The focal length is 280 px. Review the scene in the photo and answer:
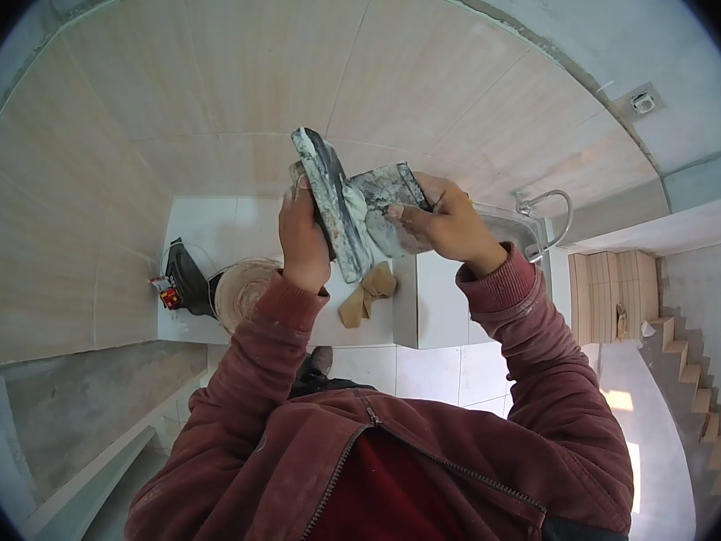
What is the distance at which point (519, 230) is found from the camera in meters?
1.064

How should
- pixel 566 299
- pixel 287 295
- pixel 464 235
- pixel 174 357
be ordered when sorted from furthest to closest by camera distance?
1. pixel 566 299
2. pixel 174 357
3. pixel 287 295
4. pixel 464 235

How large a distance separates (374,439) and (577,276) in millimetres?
2388

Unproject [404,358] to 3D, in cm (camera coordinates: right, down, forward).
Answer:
(29.0, 57.2, 172.3)

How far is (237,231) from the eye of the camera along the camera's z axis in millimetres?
882

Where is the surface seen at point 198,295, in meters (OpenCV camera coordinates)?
(-0.492, 0.073, 0.737)

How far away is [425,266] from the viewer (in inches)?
31.35

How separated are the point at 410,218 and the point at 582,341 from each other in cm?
246.5

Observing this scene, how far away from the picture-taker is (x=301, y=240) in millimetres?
255

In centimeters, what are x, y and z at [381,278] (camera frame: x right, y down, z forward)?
(7.0, 2.7, 90.5)

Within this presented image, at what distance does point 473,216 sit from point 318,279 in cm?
16.2

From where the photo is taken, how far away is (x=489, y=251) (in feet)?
0.809

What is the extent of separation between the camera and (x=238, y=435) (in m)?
0.209

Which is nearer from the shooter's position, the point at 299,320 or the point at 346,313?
the point at 299,320

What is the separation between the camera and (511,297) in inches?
9.92

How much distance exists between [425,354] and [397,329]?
94.5 centimetres

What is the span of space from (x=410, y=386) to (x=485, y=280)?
1664mm

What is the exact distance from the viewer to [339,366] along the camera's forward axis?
160.7 cm

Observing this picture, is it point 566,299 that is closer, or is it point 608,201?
point 608,201

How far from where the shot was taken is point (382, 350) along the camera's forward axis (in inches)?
64.87

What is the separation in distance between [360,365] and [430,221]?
5.013 feet

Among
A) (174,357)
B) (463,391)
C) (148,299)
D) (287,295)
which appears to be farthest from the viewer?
(463,391)
